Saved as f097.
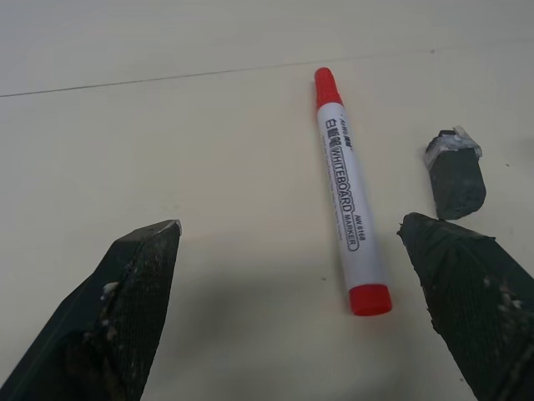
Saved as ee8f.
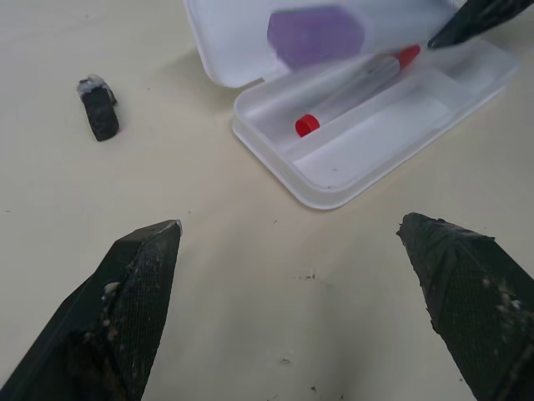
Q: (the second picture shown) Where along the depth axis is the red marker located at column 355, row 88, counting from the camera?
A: around 9.2 inches
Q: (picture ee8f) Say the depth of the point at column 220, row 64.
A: around 7.4 inches
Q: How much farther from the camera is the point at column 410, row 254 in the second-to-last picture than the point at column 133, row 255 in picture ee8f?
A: 1.0 inches
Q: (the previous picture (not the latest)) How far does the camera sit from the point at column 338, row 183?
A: around 5.7 inches
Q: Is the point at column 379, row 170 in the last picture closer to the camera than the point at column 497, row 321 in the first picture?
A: no
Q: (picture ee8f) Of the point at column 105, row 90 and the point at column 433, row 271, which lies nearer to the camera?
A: the point at column 433, row 271
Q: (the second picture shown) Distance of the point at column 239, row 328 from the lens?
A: around 5.6 inches
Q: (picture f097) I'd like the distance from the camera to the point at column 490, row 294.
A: around 2.5 inches
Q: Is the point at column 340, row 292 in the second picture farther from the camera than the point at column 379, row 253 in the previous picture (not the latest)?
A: yes
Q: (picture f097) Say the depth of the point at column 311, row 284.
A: around 5.1 inches
